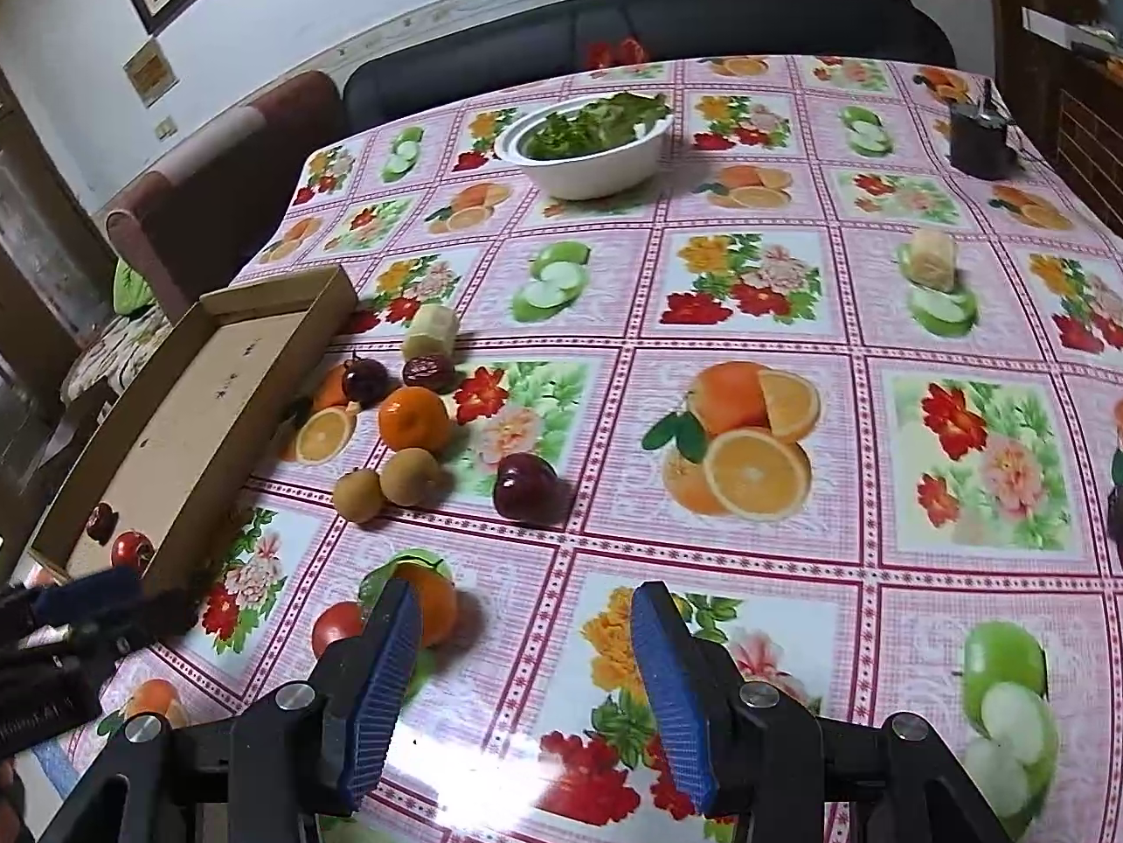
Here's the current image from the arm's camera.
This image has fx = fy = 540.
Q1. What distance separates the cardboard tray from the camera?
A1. The photo places the cardboard tray at a depth of 36.5 centimeters.

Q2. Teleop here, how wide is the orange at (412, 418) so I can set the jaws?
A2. In reality, the orange at (412, 418) is 3.7 centimeters wide.

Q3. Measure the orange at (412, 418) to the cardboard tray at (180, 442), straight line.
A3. The cardboard tray at (180, 442) lies at a distance from the orange at (412, 418) of about 24.2 centimeters.

